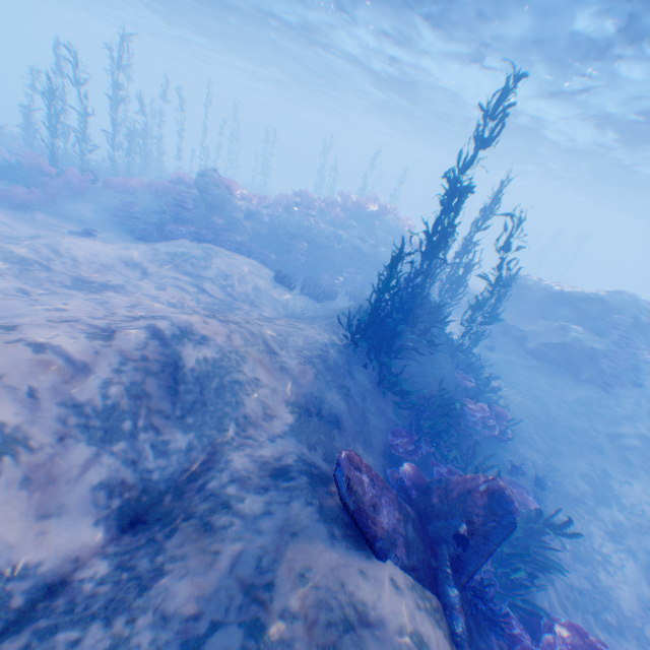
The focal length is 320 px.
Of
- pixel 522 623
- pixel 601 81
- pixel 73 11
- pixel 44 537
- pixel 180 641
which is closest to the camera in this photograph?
pixel 180 641

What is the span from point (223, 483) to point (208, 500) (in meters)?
0.26

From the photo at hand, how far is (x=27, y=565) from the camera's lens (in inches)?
128

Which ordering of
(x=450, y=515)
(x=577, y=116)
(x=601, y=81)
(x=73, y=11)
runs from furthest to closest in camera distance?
(x=73, y=11)
(x=577, y=116)
(x=601, y=81)
(x=450, y=515)

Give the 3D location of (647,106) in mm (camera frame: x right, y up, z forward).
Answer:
(15604, 10591, 15727)

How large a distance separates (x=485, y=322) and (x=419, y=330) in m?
2.57

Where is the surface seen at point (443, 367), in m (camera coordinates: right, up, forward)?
(3.87, -1.38, 10.62)

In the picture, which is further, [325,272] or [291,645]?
[325,272]

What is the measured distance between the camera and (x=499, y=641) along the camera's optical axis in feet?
17.8

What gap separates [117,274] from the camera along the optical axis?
1023 cm

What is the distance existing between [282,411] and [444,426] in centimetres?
553

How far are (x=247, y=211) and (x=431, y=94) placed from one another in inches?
748

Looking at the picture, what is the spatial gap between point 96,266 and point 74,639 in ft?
32.7

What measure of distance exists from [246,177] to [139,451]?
53.0 meters

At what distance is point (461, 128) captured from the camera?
108 ft

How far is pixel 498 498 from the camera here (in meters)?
5.38

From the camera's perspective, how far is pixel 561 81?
16281 millimetres

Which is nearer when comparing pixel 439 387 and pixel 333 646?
pixel 333 646

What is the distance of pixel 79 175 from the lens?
1596cm

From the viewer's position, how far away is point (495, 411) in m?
10.8

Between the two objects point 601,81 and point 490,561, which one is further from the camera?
point 601,81

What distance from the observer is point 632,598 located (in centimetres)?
841

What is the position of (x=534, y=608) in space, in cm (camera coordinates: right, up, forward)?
(420, -568, 650)
